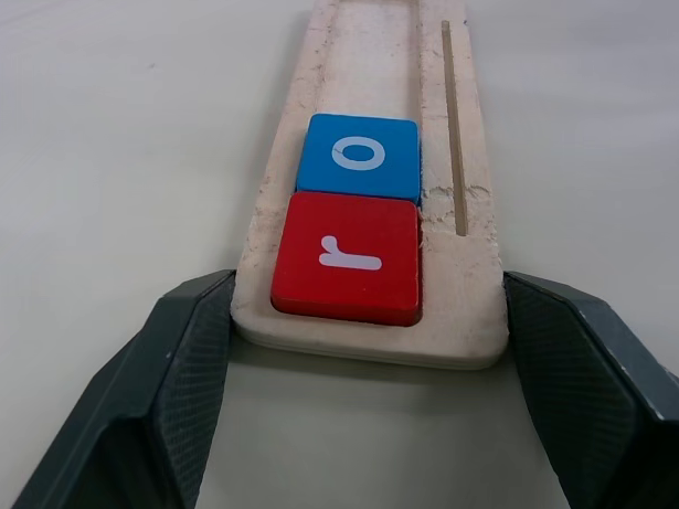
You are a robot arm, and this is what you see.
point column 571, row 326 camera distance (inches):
3
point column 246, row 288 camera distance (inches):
4
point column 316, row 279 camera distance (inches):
4
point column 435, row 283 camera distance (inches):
4
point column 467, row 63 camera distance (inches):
6
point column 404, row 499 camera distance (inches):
3
